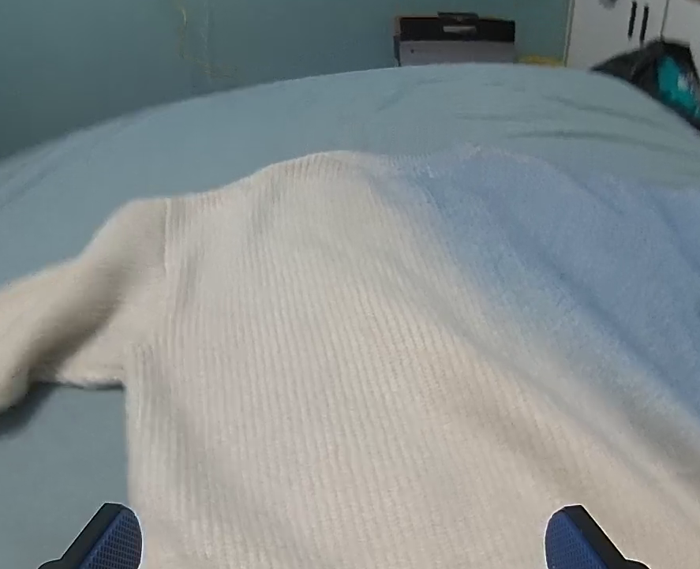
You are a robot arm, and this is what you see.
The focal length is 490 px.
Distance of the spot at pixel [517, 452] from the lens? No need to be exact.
11 in
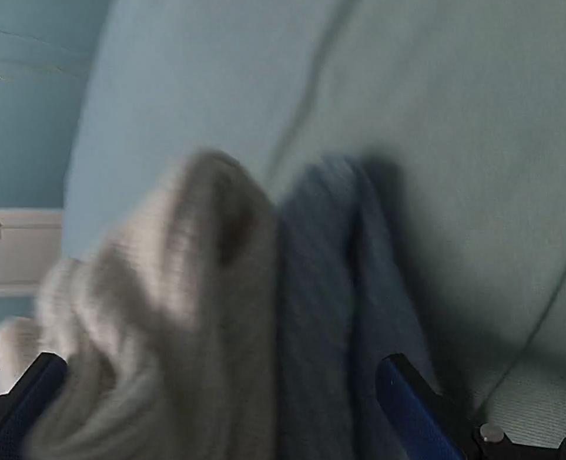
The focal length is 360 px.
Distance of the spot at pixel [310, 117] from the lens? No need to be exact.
8 in
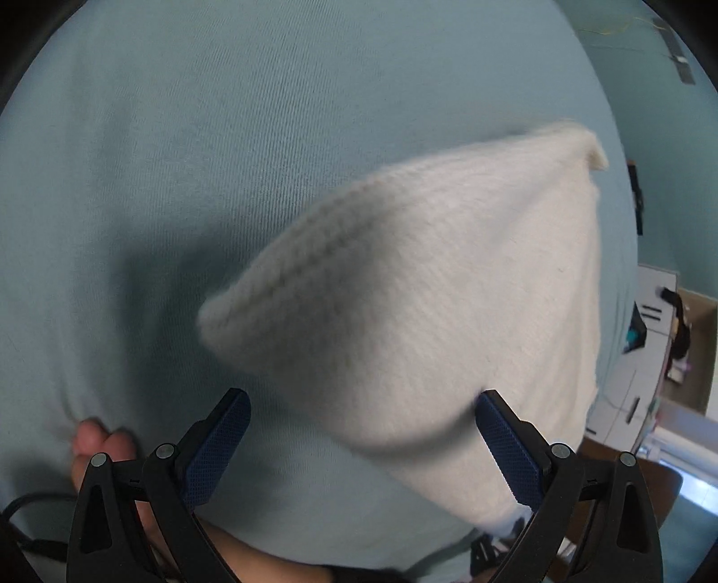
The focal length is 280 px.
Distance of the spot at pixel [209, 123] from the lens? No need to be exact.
4 in
